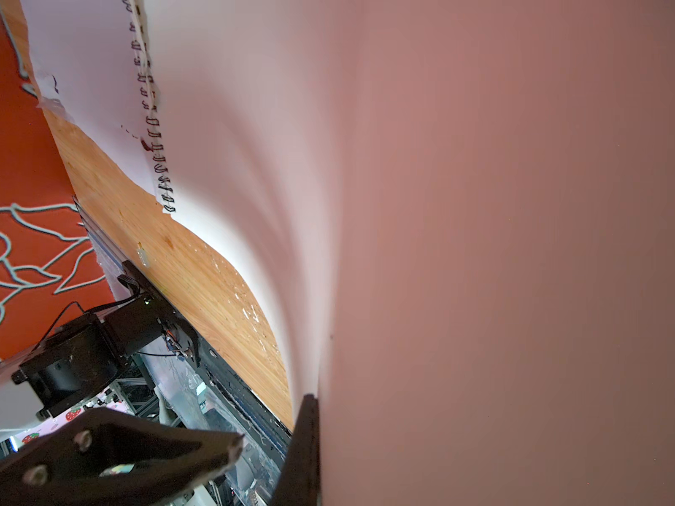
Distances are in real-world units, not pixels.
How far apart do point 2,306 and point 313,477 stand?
0.78 metres

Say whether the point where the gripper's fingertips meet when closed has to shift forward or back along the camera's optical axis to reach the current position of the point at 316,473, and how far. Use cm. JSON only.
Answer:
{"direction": "back", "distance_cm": 3.0}

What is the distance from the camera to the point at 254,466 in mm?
435

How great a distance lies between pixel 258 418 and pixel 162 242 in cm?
22.4

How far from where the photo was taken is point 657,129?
70 millimetres

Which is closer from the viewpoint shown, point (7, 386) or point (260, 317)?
point (260, 317)

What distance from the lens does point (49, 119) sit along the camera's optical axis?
1.309 feet

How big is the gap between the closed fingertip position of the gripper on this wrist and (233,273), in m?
0.16

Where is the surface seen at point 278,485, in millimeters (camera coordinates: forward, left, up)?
(61, 13, -47)

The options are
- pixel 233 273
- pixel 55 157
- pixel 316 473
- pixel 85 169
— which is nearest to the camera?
pixel 316 473

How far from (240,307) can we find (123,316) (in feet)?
0.79

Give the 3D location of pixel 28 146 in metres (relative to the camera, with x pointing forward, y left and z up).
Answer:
(0.437, 0.515, 0.165)

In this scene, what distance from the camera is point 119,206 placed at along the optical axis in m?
0.35

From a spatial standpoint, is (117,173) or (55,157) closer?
(117,173)

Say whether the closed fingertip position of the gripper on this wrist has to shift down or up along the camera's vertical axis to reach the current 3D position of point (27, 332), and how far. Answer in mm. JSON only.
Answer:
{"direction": "down", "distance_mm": 108}

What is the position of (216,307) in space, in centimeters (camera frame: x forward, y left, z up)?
(28.0, 12.3, -5.1)

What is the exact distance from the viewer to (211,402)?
441mm

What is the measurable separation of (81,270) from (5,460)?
0.64 meters

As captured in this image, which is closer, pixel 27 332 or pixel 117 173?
pixel 117 173

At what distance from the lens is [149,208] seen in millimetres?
289

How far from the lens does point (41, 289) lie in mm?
543

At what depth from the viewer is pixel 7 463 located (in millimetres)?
109

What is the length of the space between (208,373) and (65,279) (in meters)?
0.45

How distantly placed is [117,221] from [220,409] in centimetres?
29.5

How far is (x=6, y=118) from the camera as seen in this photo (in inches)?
15.98

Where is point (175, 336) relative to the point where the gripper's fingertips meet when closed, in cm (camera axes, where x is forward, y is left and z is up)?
(30.6, 23.2, -6.5)

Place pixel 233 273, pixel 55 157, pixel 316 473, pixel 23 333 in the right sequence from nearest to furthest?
1. pixel 316 473
2. pixel 233 273
3. pixel 55 157
4. pixel 23 333
